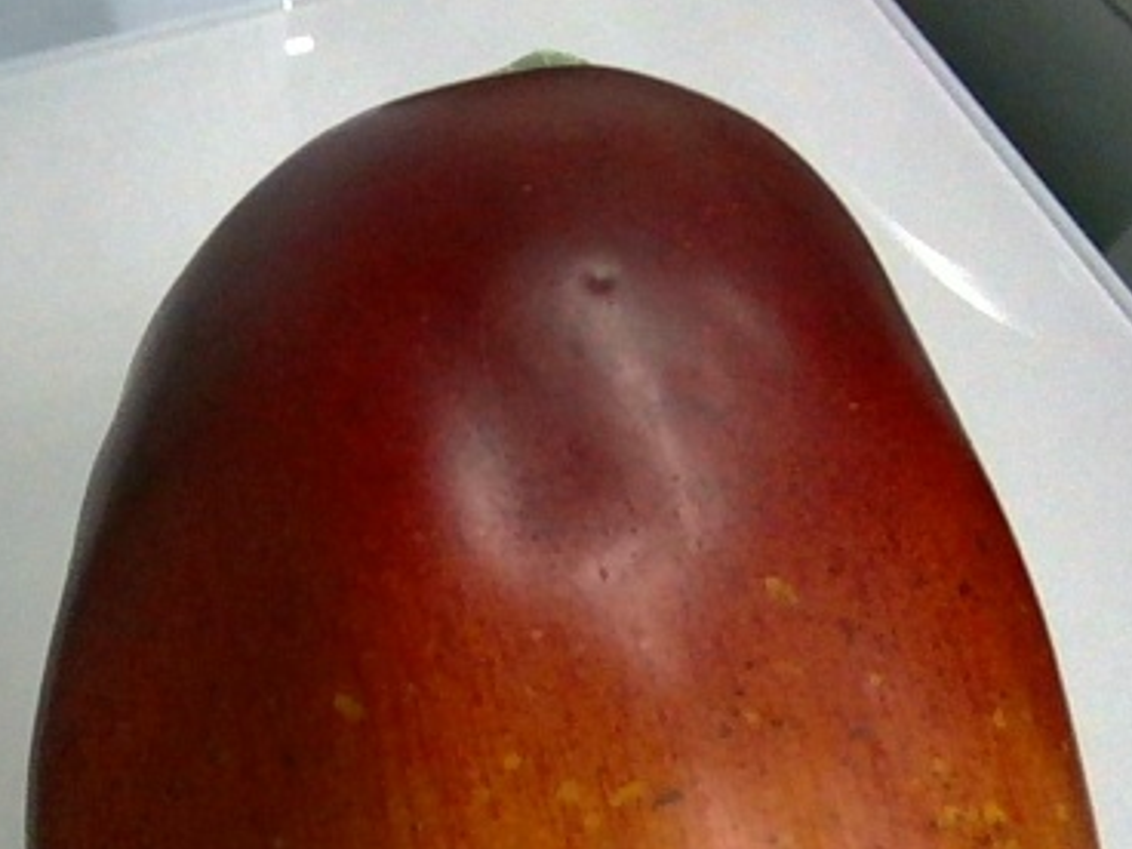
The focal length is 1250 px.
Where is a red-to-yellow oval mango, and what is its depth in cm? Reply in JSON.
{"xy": [567, 841], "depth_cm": 6.1}
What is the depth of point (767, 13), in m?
0.244
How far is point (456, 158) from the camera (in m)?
0.077
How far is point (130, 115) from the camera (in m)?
0.225
